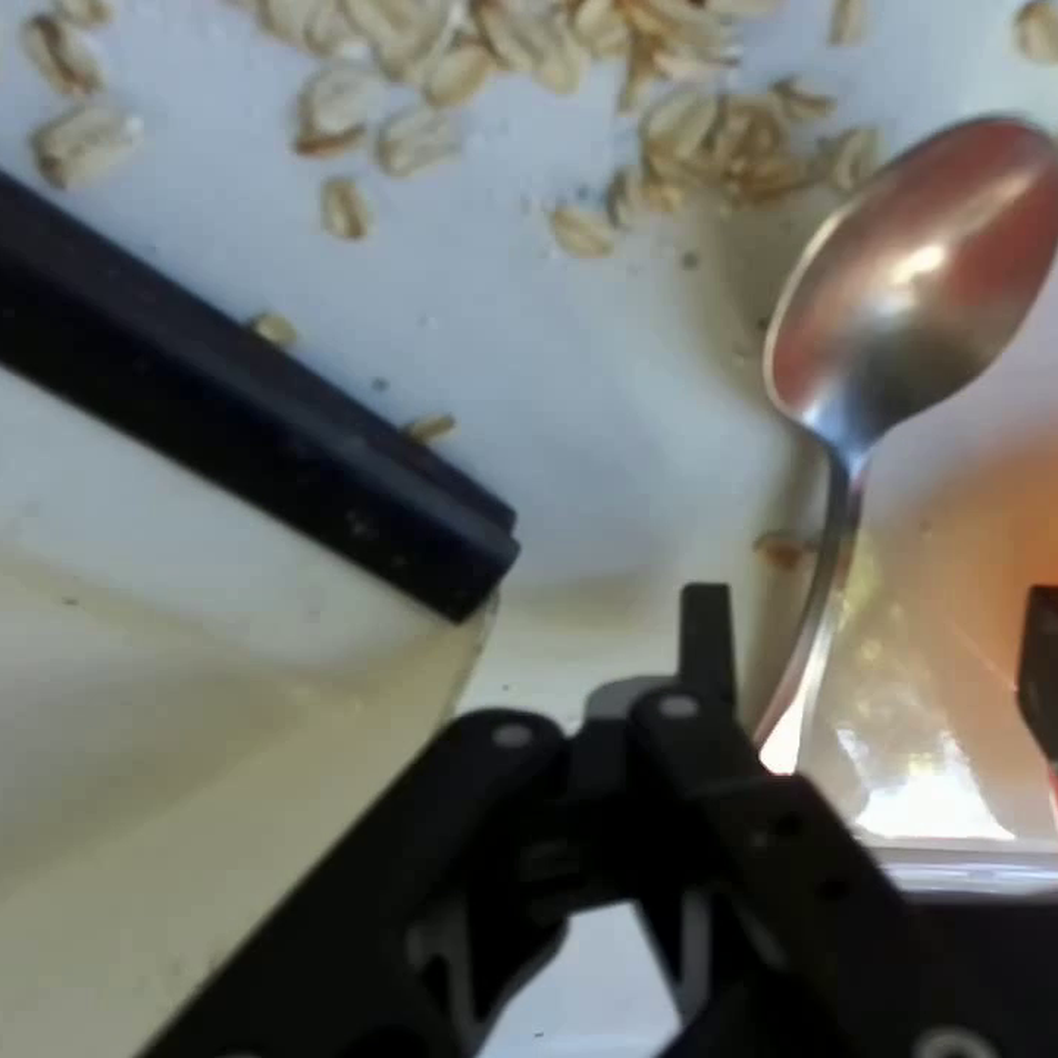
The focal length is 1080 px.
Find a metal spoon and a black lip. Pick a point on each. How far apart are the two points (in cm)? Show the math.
Metal spoon: pixel (917, 278), depth ≈ 14.0 cm
Black lip: pixel (128, 338), depth ≈ 12.2 cm
Gap across the image ≈ 9.4 cm
Depth gap = 14.0 - 12.2 = 1.8 cm
Distance = √(gap across the image² + depth gap²) = √(9.4² + 1.8²) = 9.6 cm
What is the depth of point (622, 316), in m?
0.14
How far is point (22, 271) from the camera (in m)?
0.12
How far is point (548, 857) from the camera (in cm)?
11.5
